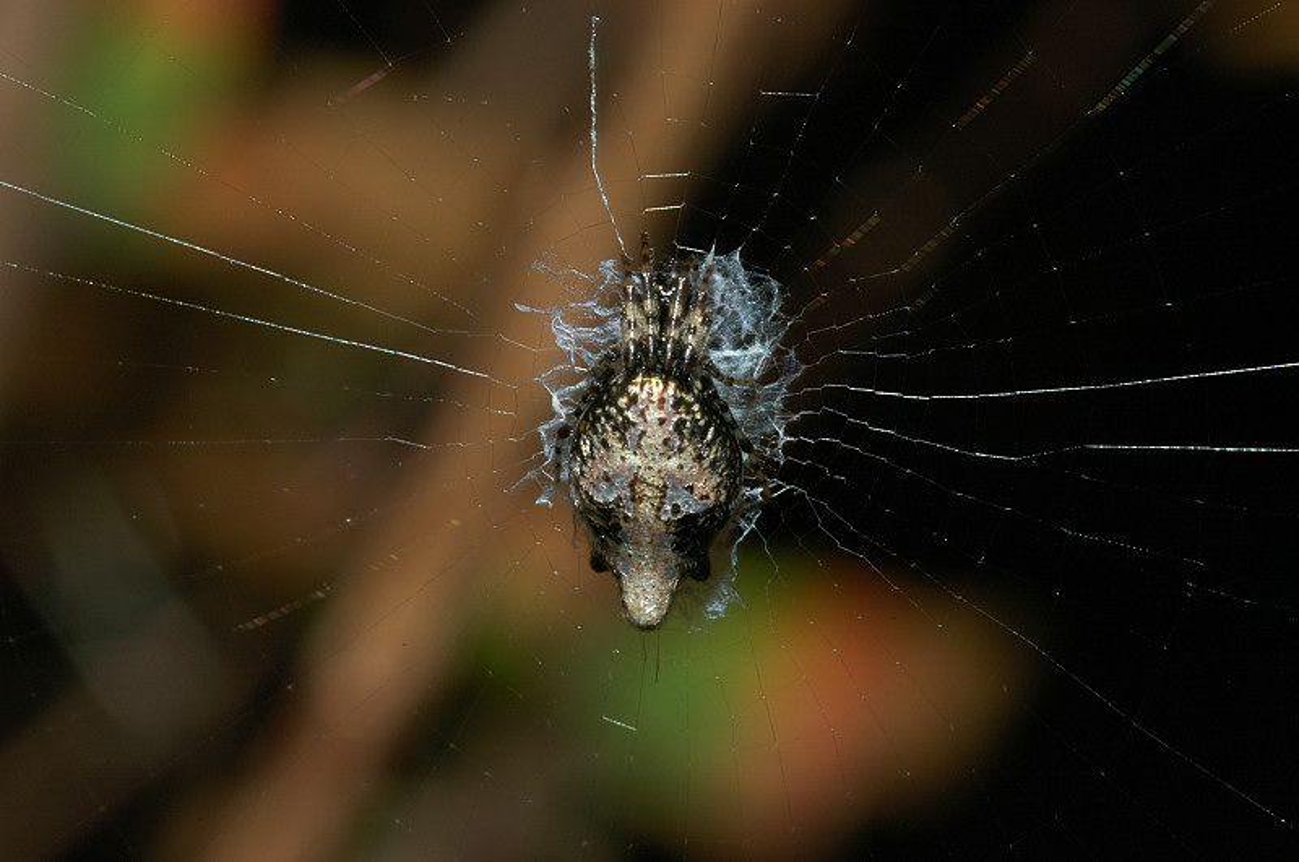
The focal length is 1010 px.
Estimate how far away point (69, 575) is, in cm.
3.9
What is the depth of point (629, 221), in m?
0.030
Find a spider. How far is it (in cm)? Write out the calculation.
Pixel: (655, 439)
Endpoints: (648, 237), (648, 627)
Span in the image = 627 − 237 = 390 px
Actual span ≈ 1.1 cm
Depth = focal length × actual span ÷ span in the image = 1010 × 1.1 ÷ 390 = 2.8 cm
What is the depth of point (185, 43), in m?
0.031
